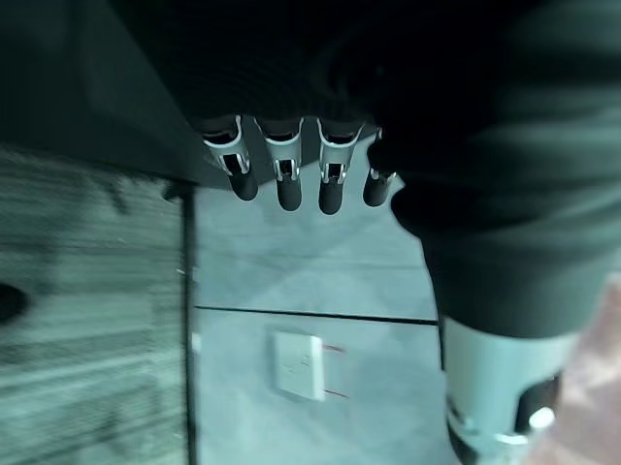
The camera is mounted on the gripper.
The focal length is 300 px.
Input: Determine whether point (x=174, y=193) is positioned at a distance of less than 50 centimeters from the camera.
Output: no
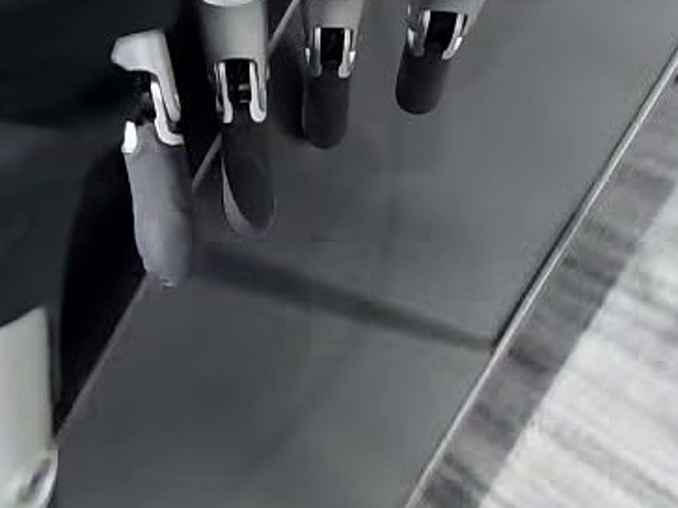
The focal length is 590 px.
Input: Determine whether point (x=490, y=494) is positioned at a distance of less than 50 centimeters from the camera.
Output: no
